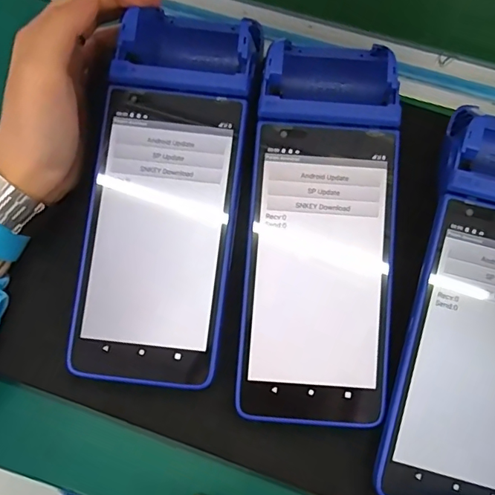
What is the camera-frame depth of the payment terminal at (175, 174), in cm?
28.0
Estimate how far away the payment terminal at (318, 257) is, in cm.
26.6
